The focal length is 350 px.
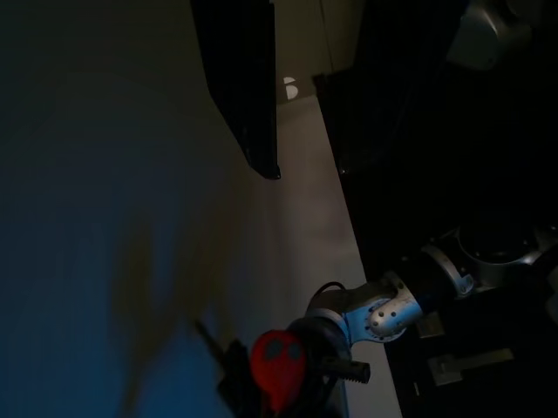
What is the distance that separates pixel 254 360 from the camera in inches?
9.46

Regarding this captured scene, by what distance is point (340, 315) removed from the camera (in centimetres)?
31.9

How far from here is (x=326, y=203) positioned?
853mm

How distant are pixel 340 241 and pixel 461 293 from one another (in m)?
0.50

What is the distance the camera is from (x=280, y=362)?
24.1cm

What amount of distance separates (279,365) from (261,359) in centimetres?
1.3

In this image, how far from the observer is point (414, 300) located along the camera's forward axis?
1.038 feet

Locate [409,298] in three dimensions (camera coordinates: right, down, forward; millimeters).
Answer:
(120, 77, 318)

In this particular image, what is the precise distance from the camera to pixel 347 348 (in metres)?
0.29

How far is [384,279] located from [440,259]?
55mm

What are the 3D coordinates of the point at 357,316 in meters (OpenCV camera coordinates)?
(0.073, 0.095, 0.321)

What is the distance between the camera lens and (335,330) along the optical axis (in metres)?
0.30

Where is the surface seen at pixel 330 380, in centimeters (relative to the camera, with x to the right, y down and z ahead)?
(3.9, 12.7, 26.3)

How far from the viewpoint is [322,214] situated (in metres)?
0.84

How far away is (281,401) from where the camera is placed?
23.2 centimetres
